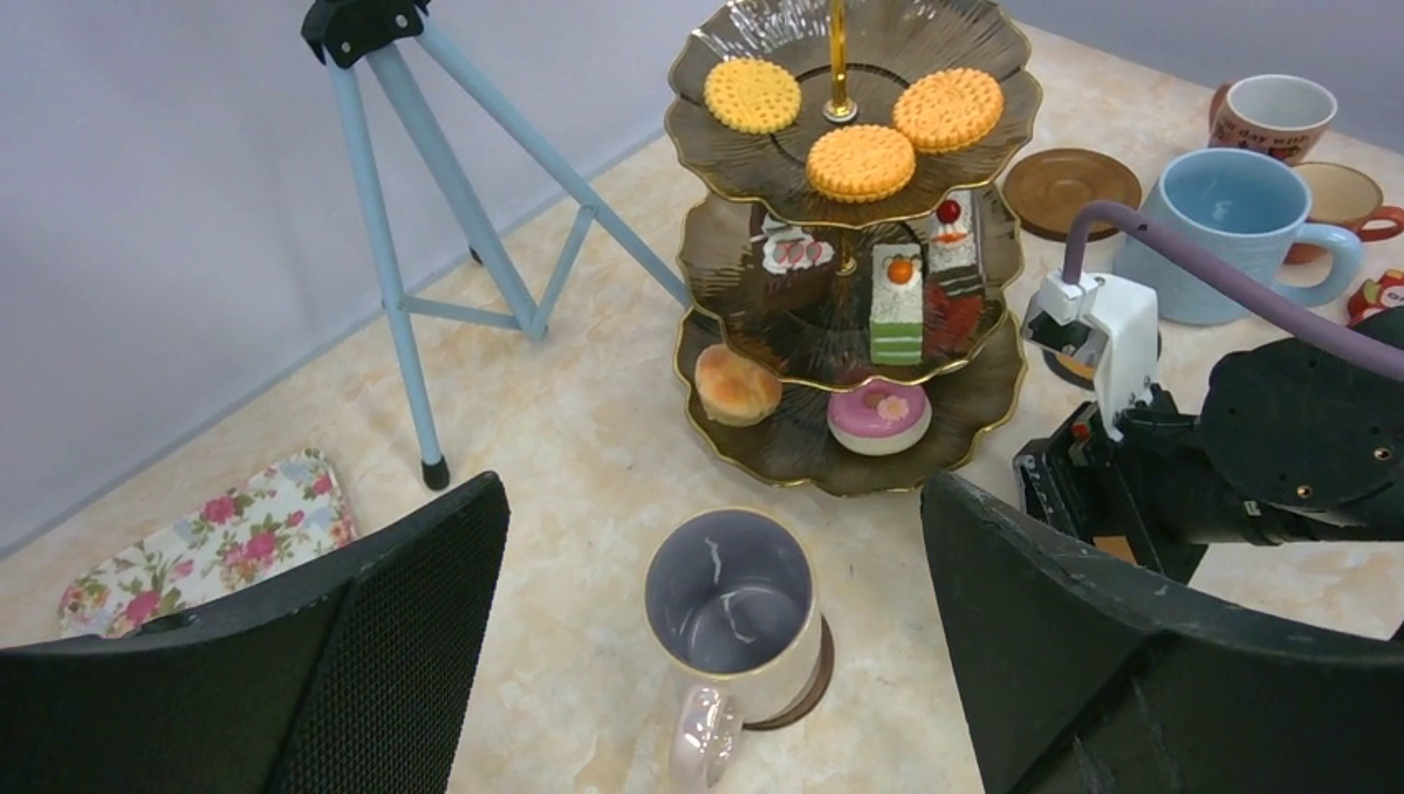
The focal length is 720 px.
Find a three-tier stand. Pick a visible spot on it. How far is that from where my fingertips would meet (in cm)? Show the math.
Where the fingertips would meet: pixel (713, 490), depth ≈ 14.9 cm
Three-tier stand: pixel (914, 37), depth ≈ 36.1 cm
Forward = object depth − fingertip depth = 36.1 − 14.9 = 21.2 cm
Right of the fingertips ≈ 10.2 cm
Down from the fingertips ≈ -20.2 cm
Distance = √(forward² + right² + down²) = √(21.2² + 10.2² + (-20.2)²) = 31.0 cm
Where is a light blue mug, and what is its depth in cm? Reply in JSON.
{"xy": [1230, 199], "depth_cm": 52.4}
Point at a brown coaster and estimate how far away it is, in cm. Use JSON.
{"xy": [1060, 177], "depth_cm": 62.3}
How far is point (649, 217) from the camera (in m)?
0.690
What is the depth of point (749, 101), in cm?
34.8
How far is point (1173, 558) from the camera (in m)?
0.325
